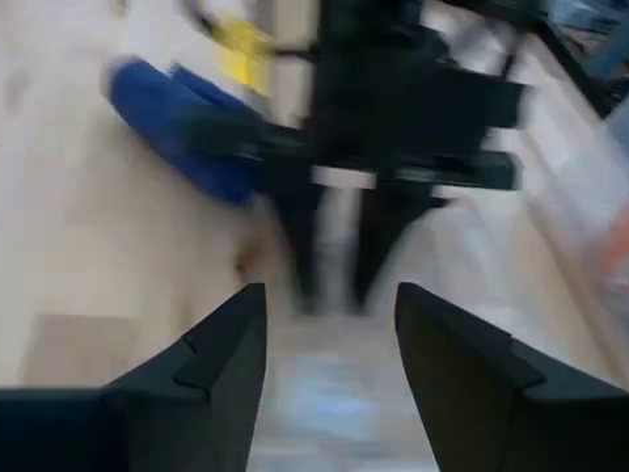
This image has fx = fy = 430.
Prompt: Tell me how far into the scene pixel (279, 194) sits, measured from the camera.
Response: About 210 millimetres from the camera.

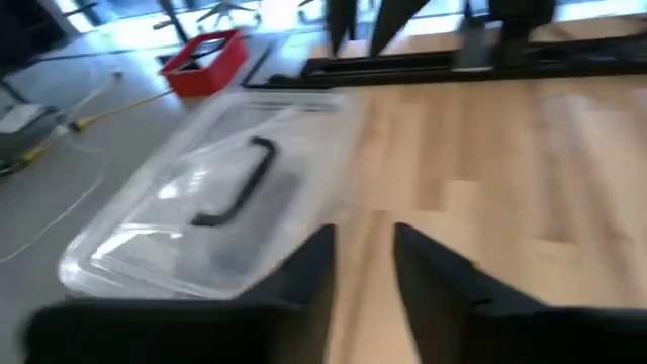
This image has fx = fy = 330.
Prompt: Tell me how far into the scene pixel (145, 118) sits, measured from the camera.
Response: About 2472 millimetres from the camera.

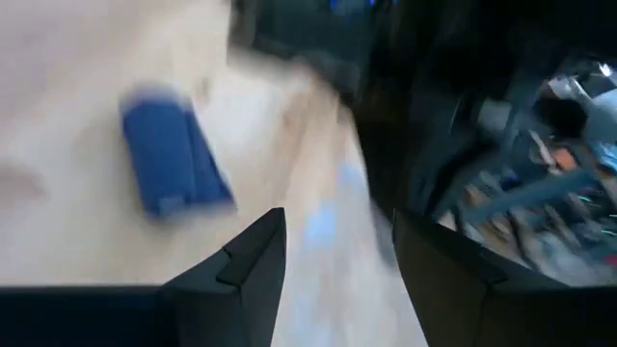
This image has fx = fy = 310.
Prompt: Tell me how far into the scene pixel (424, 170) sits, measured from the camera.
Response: About 133 millimetres from the camera.

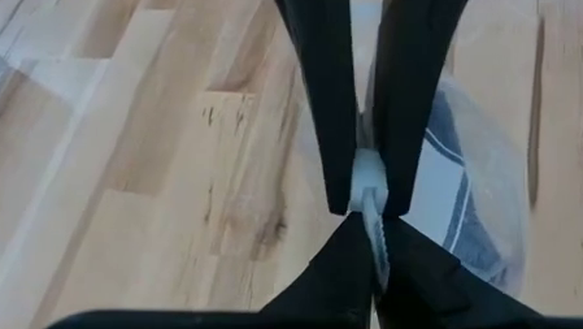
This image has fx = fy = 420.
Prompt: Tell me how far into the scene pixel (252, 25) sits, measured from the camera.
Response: About 328 millimetres from the camera.

